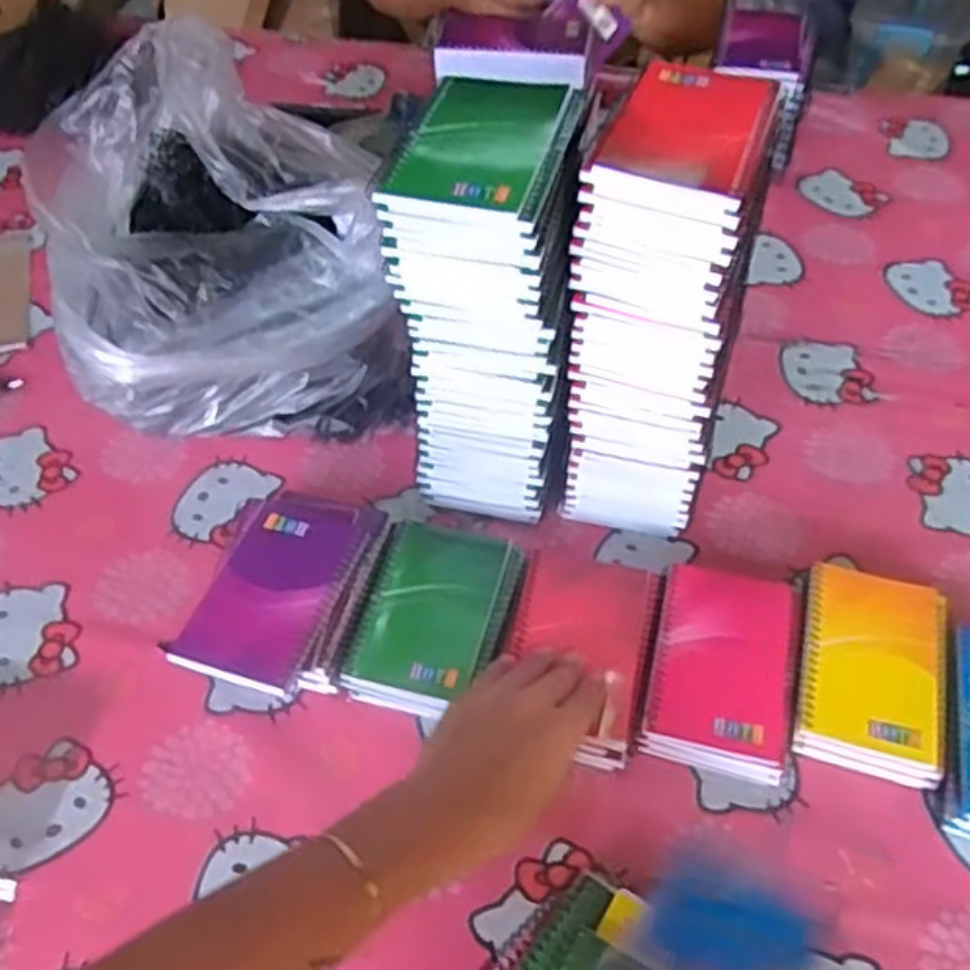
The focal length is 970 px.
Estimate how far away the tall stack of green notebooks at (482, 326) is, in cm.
64.8
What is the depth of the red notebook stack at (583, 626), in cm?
63.6
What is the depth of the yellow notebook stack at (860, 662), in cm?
62.2
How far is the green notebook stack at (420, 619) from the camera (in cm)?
65.8
